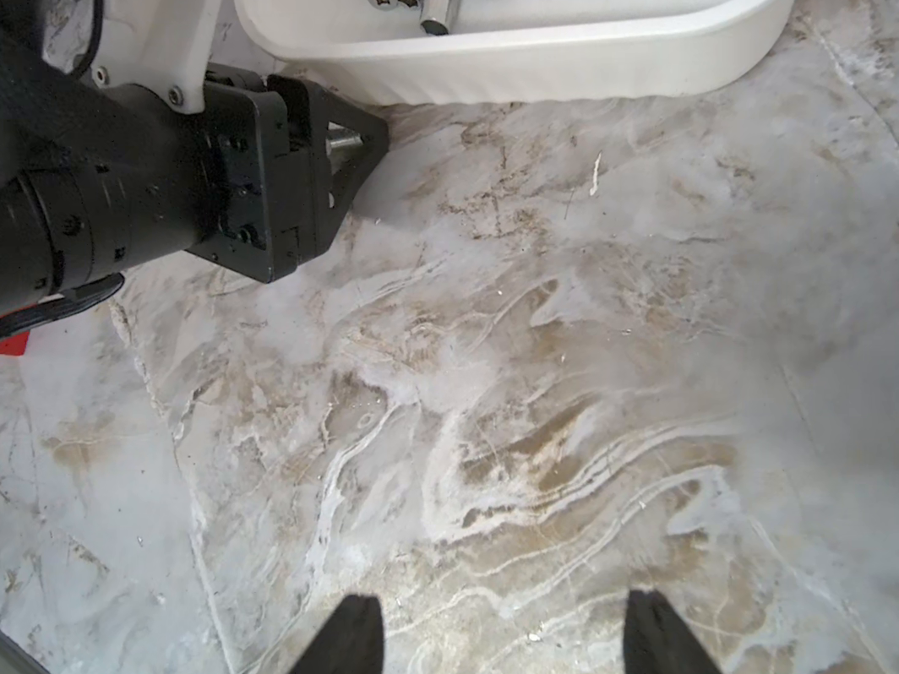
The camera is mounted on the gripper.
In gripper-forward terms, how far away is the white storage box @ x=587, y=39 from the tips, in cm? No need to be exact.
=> approximately 15 centimetres
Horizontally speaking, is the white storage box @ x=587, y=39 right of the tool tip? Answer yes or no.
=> yes
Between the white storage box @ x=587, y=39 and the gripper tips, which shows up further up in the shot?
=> the white storage box @ x=587, y=39
